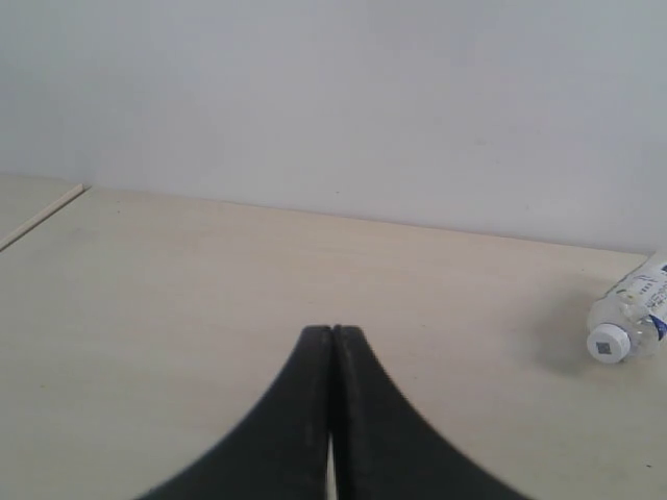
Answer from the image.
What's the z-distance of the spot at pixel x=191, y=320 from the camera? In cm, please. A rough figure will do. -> 47 cm.
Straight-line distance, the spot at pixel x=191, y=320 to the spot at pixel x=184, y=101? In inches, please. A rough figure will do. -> 12 in.
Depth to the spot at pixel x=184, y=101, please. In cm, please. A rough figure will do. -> 64 cm.
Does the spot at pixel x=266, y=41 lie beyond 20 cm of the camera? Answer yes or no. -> Yes.
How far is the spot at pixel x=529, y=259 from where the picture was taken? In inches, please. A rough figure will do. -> 25 in.
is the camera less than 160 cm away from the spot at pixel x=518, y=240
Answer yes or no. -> Yes.
